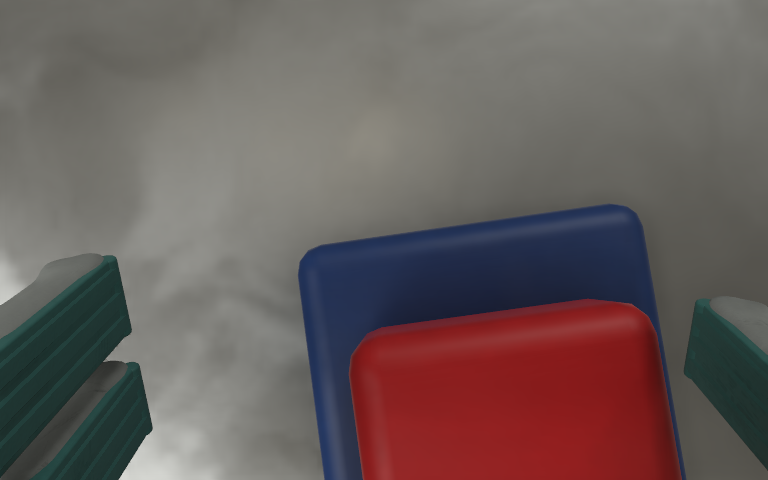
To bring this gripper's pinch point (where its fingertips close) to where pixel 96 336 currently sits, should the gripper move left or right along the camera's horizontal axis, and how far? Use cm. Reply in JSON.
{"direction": "left", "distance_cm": 6.2}

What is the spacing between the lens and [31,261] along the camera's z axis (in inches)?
8.25

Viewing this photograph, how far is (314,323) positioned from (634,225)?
0.303 feet

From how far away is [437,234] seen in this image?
0.551 ft

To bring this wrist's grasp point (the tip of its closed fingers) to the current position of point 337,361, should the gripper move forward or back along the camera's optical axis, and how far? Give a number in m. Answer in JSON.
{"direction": "forward", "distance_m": 0.033}

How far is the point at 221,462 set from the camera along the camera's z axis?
0.665 feet

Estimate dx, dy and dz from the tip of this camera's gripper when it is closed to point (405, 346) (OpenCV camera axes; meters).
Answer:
(-0.001, 0.001, 0.000)

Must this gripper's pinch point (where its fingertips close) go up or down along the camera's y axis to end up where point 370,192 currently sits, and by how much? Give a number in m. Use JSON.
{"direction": "up", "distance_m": 0.038}

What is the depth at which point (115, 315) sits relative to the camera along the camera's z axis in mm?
124

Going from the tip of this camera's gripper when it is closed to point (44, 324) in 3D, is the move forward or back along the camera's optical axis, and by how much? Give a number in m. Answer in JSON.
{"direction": "back", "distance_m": 0.030}

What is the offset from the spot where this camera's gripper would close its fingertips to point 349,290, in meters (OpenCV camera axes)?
(-0.015, -0.008, 0.034)

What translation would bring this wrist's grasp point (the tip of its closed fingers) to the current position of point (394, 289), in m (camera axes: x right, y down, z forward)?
(-0.002, -0.008, 0.034)

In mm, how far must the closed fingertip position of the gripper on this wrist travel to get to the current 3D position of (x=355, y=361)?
13

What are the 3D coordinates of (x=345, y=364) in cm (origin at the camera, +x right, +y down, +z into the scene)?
(-1.1, 3.4, 16.4)

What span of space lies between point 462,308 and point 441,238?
2.0cm

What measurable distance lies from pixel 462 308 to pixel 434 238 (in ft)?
0.07

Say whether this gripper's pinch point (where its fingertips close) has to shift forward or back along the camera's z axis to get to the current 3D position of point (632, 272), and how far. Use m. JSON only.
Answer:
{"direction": "forward", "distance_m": 0.032}

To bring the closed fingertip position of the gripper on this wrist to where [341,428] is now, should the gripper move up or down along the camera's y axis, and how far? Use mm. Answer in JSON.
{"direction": "down", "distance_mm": 29}

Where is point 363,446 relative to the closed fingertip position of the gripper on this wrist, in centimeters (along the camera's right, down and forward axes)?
(-1.0, 2.3, 0.0)

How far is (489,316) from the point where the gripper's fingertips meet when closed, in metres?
0.02
